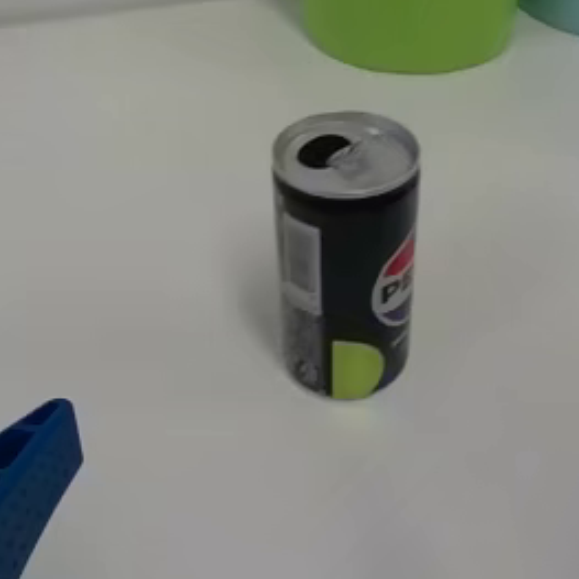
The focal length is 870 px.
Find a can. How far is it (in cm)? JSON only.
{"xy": [346, 205], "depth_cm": 29.2}
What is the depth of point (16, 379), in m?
0.349
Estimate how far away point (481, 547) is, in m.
0.298
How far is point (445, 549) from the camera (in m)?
0.297
